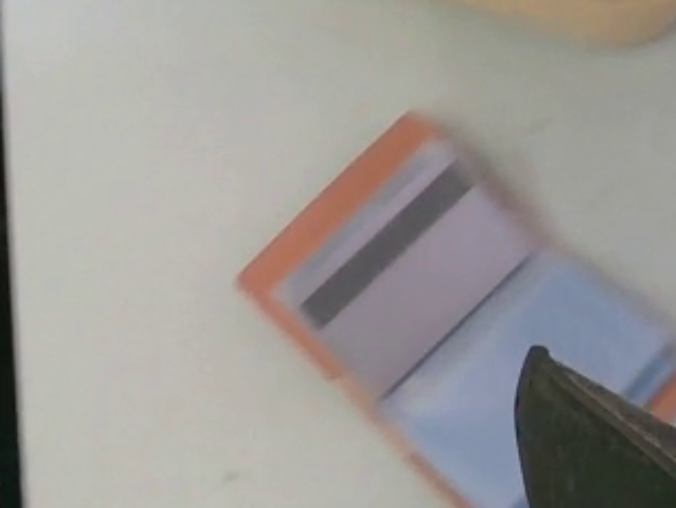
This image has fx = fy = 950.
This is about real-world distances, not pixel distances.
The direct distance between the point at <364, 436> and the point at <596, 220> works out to 5 inches.
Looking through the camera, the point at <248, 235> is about 16 inches away.
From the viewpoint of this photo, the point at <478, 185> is 15 inches away.
